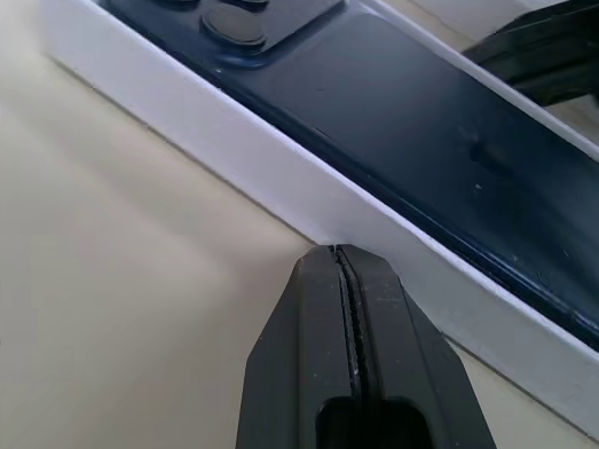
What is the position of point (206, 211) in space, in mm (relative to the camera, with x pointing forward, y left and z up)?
(105, 22, 3)

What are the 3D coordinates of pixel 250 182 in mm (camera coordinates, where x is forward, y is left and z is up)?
(102, 11, 10)

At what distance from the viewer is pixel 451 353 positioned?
0.065 m

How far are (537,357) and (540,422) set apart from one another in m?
0.020

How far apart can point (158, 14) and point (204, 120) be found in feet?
0.093

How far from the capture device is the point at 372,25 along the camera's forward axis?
0.147 m

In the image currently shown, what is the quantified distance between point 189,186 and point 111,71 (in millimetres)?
32

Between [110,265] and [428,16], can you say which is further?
[428,16]

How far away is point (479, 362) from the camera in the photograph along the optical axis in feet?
0.344

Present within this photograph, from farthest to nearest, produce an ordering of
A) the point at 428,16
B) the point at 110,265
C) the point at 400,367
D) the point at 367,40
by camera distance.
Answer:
1. the point at 428,16
2. the point at 367,40
3. the point at 110,265
4. the point at 400,367

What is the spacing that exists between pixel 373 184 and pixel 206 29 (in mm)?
52

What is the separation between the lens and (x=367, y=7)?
155mm

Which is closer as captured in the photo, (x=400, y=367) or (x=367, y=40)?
(x=400, y=367)

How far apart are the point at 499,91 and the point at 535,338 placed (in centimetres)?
9.4

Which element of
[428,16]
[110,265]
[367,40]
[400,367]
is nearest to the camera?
[400,367]

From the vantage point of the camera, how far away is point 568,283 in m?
0.097

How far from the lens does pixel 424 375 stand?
60mm

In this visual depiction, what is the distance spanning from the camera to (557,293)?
0.306ft

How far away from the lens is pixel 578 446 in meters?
0.102

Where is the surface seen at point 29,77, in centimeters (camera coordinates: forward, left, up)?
(11.3, 6.9, 3.8)

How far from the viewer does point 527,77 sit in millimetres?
169

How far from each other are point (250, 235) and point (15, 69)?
75 mm
